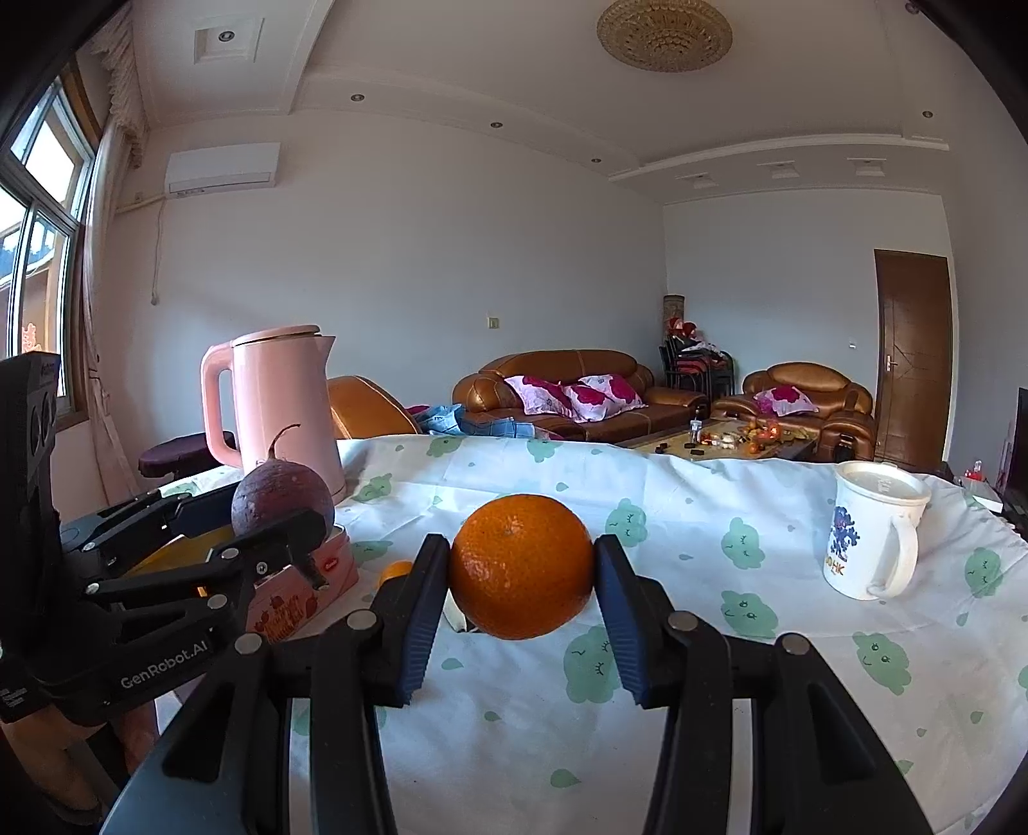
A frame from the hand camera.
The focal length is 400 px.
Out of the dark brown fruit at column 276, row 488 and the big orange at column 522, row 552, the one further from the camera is the dark brown fruit.
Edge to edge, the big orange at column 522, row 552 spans 4 cm.
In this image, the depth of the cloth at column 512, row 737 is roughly 16 cm.
